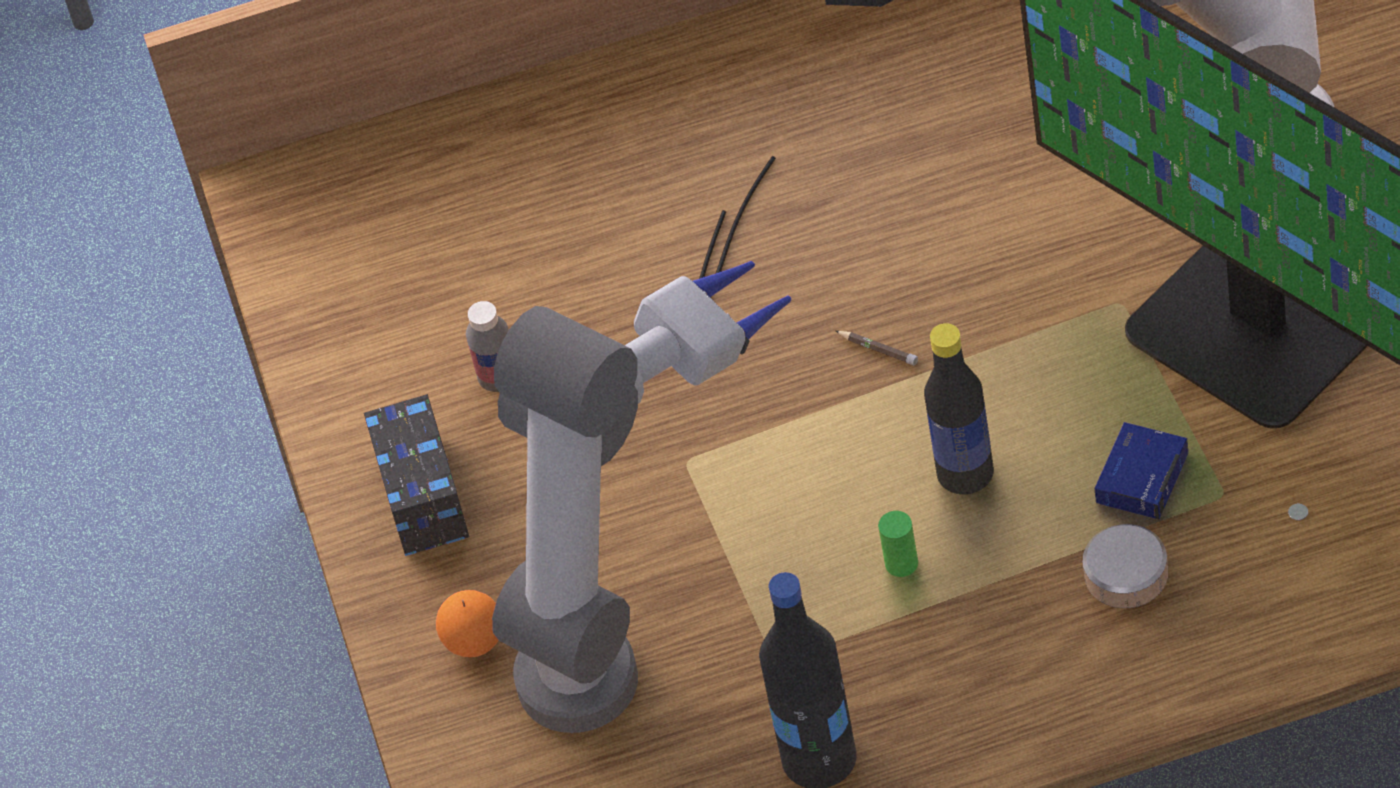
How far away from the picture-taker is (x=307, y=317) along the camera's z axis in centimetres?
547.0

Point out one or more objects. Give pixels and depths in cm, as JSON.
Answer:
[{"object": "coin", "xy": [1298, 512], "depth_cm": 514.2}, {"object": "can", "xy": [1125, 566], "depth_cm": 508.9}]

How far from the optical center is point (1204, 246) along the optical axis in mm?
5220

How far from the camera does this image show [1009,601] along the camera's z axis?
512.5 centimetres

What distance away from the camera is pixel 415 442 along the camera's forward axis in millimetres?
5247

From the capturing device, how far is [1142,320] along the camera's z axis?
208.91 inches

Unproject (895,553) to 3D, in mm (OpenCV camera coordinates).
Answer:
(199, 162, 5127)

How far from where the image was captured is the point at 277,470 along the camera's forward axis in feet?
20.247

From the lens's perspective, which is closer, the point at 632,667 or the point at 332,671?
the point at 632,667

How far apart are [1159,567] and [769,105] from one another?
79.2 centimetres

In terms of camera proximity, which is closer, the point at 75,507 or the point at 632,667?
the point at 632,667

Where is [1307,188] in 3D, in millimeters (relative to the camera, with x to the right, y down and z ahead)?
(601, -203, 4989)

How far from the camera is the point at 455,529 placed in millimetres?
5245

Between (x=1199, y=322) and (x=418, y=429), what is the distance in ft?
2.713

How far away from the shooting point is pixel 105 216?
21.181 feet

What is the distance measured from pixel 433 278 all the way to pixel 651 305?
0.514 meters

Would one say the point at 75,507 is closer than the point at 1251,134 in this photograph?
No

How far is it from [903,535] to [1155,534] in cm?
25.6
